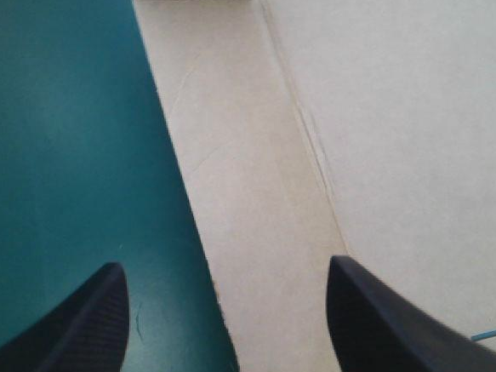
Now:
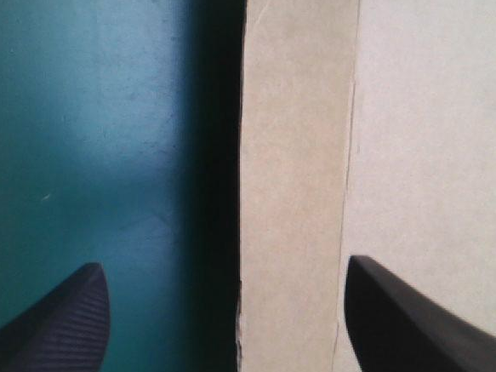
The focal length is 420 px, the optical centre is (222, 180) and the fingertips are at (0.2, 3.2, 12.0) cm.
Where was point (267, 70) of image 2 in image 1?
[192, 130]
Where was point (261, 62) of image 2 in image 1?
[185, 128]
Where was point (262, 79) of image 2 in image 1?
[189, 136]
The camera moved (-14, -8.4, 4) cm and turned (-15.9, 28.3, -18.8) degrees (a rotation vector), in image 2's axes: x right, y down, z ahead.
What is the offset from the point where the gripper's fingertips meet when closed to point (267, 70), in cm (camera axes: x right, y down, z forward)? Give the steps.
In image 1: (192, 130)
Lens distortion: small
Without the rotation = (192, 130) rotated by (15.9, -28.3, 18.8) degrees = (-8, -66)
Shift in x = -8 - 267 = -275 px
Pixels from centre = -8 - 222 = -230 px
Depth = (focal length * move right - pixels from centre * move ahead) / shift = (420 * (-14) - (-230) * 4) / (-275) = (-5880 - (-920)) / (-275) = -4960 / (-275) = 18.0 cm
Right of the camera = (x - centre x) * depth / focal length = (267 - 222) * 18.0 / 420 = 1.9 cm
Down from the camera = (y - centre y) * depth / focal length = (70 - 180) * 18.0 / 420 = -4.7 cm
From the fingertips = (right, down, depth) - fingertips = (1.9, -4.7, 18.0) - (0.2, 3.2, 12.0) = (1.7, -7.9, 6.0) cm
Between the fingers? no
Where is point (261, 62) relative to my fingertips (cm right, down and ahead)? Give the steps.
In image 1: (185, 128)
Lens distortion: small
Without the rotation = (185, 128) rotated by (15.9, -28.3, 18.8) degrees = (-17, -74)
Shift in x = -17 - 261 = -278 px
Pixels from centre = -17 - 222 = -239 px
Depth = (focal length * move right - pixels from centre * move ahead) / shift = (420 * (-14) - (-239) * 4) / (-278) = (-5880 - (-956)) / (-278) = -4924 / (-278) = 17.7 cm
Right of the camera = (x - centre x) * depth / focal length = (261 - 222) * 17.7 / 420 = 1.6 cm
Down from the camera = (y - centre y) * depth / focal length = (62 - 180) * 17.7 / 420 = -5.0 cm
From the fingertips = (right, down, depth) - fingertips = (1.6, -5.0, 17.7) - (0.2, 3.2, 12.0) = (1.4, -8.2, 5.7) cm
Between the fingers? no
